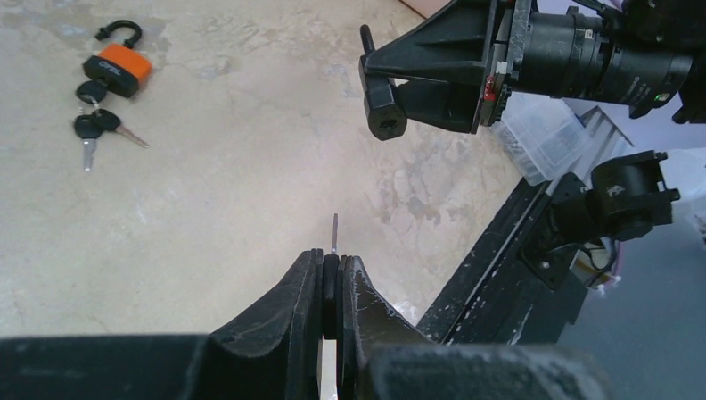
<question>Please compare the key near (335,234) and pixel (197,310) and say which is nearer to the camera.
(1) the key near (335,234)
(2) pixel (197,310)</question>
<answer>2</answer>
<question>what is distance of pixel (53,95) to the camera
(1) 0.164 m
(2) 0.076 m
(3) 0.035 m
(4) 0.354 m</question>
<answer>4</answer>
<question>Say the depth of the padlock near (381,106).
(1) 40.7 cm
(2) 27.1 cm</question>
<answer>2</answer>
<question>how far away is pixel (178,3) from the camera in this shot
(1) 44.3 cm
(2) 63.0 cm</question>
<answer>1</answer>
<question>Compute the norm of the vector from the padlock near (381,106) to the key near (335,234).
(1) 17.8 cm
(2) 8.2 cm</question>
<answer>1</answer>
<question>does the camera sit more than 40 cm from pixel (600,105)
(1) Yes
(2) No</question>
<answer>1</answer>
